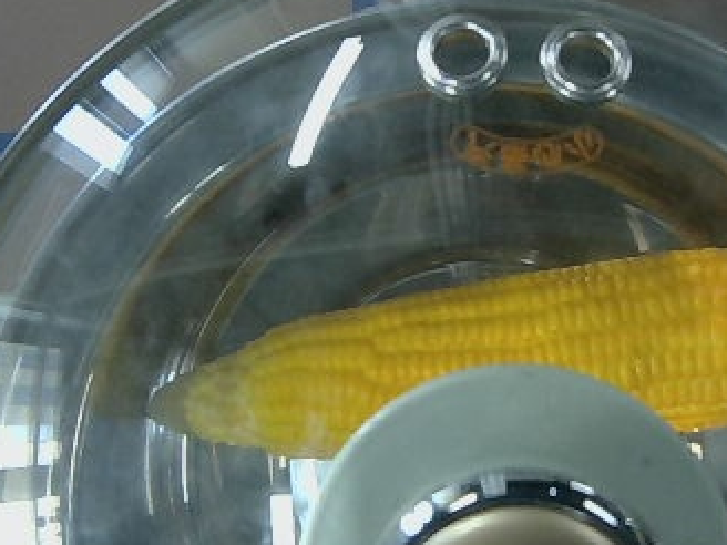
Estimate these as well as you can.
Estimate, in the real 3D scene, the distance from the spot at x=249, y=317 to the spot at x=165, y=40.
0.073 m
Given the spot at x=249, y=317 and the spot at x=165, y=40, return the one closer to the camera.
the spot at x=165, y=40
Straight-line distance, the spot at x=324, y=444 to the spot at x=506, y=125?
0.093 m
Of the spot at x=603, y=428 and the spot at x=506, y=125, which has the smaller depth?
the spot at x=603, y=428
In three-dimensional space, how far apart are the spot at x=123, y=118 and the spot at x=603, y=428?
0.125 m
